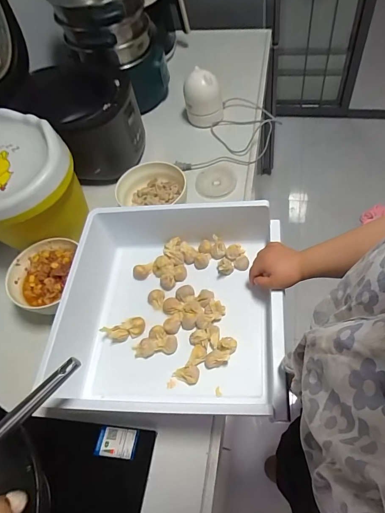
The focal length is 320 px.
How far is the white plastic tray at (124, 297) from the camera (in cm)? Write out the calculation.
Opposite edges: (35, 382), (285, 382)
True span ≈ 45.2 cm
Span in pixels = 285 − 35 = 250 px
Depth = focal length × true span ÷ span in pixels = 320 × 45.2 ÷ 250 = 57.9 cm
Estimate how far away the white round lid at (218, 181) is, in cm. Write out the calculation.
Opposite edges: (195, 181), (237, 181)
True span ≈ 10.4 cm
Span in pixels = 237 − 195 = 42 px
Depth = focal length × true span ÷ span in pixels = 320 × 10.4 ÷ 42 = 79.2 cm
